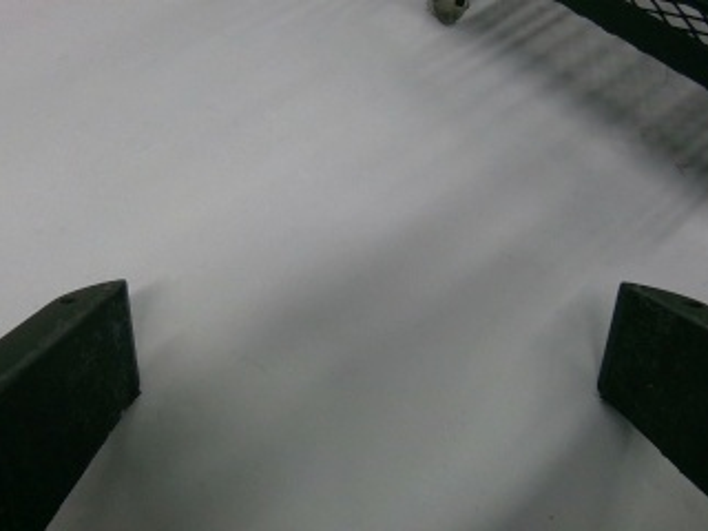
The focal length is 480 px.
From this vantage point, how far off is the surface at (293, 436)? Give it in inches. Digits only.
4.3
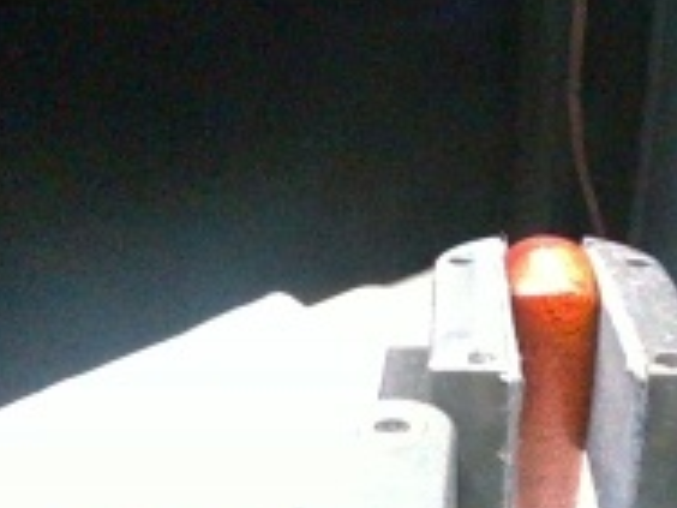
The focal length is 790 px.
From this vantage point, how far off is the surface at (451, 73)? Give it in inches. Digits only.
56.2
